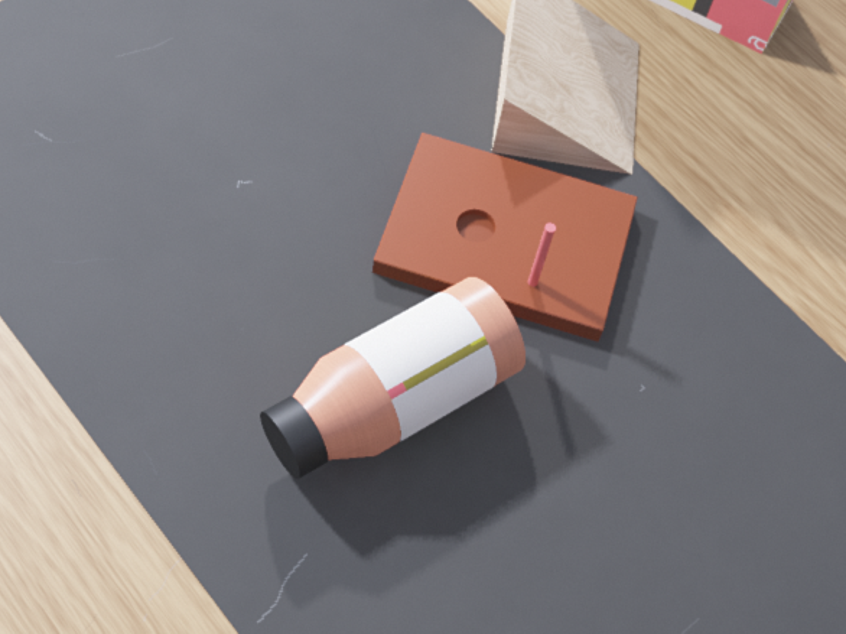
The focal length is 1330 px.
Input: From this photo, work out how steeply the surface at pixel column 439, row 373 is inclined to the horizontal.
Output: 37°
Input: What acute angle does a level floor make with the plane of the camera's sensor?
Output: 30°
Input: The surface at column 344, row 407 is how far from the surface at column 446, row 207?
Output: 0.13 m
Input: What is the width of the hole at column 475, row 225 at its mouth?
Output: 0.02 m
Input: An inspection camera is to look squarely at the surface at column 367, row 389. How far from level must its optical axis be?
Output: 75°
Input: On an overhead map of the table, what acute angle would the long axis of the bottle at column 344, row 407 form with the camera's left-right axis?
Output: 34°
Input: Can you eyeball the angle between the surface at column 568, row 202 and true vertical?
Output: 90°
